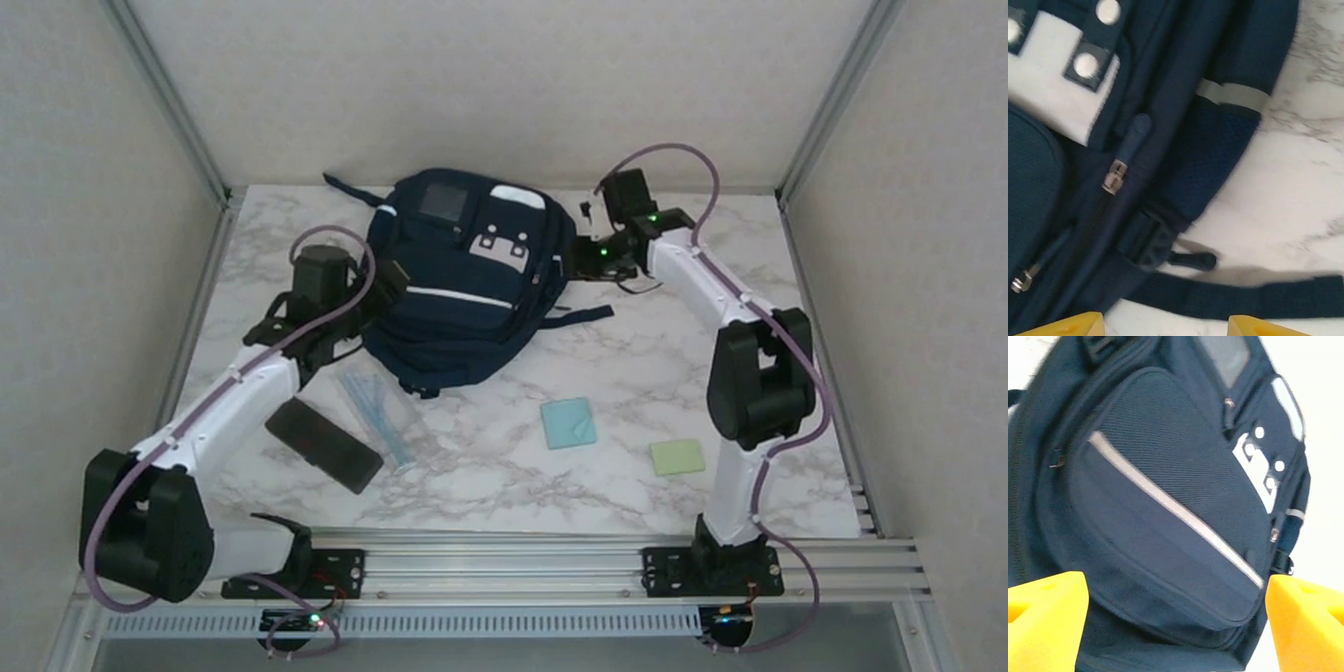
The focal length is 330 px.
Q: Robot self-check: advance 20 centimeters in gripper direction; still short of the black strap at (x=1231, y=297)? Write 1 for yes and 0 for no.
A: 0
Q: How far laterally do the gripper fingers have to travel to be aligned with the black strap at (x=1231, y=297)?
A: Right: 4.0 centimeters.
